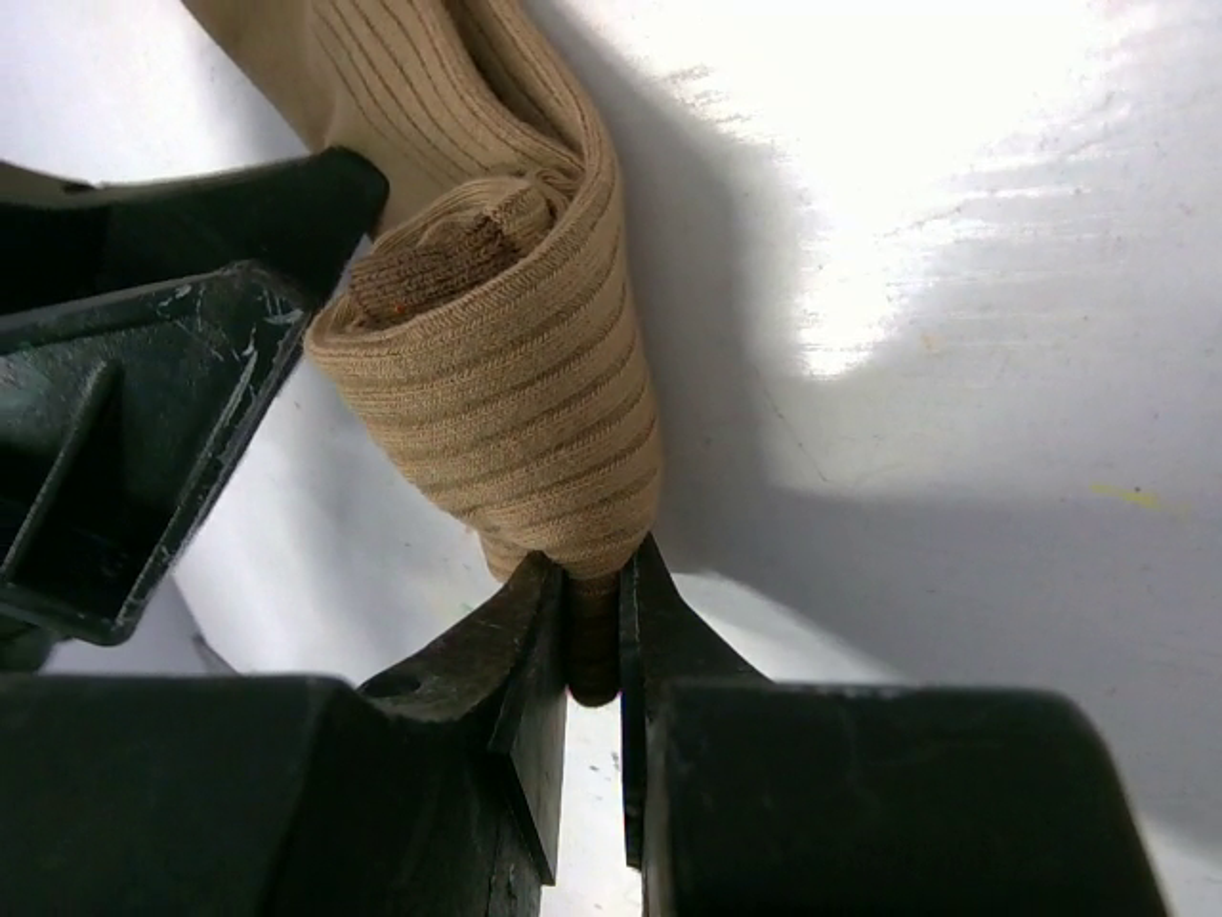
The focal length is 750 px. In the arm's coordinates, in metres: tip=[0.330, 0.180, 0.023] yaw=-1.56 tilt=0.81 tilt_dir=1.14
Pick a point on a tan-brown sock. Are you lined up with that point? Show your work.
Tan-brown sock: at (482, 339)
Where the gripper would land if lowered straight down: (646, 517)
Error right in the picture ≈ 0.006 m (measured in the arm's xy plane; from this camera angle, the point appears left of the landing spot)
Error up in the picture ≈ 0.054 m
Picture right, in the arm's axes = (cos(yaw), sin(yaw)) = (cos(-1.56), sin(-1.56)) = (0.011, -1.000)
Picture up, in the arm's axes = (-sin(yaw), cos(yaw)) = (1.000, 0.011)
Move = error right · picture right + error up · picture up = 0.006 · (0.011, -1.000) + 0.054 · (1.000, 0.011) = (0.054, -0.005) m
Goal = tip + move = (0.330, 0.180) + (0.054, -0.005) = (0.384, 0.175) m
Distance to move = √(0.054² + (-0.005)²) = 0.054 m
Lined up (within 0.02 m)? 0.054 ≥ 0.02, so no
